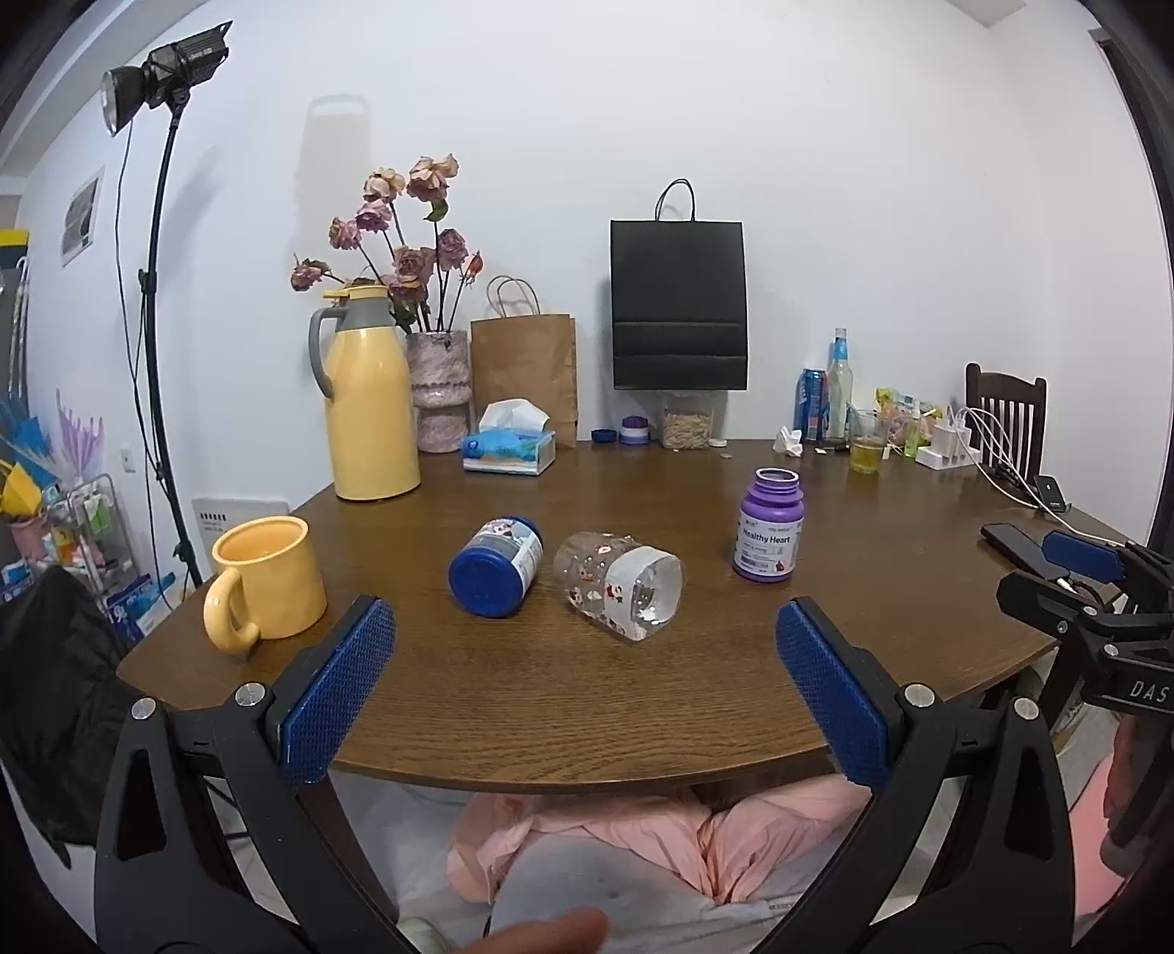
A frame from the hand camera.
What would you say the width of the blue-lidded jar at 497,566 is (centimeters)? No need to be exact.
I'd estimate 6 cm.
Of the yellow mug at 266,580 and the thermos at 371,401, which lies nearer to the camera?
The closer one is the yellow mug.
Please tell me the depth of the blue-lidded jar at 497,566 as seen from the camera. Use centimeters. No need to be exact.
Around 33 cm.
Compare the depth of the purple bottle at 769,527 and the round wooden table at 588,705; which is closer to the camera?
The nearer one is the round wooden table.
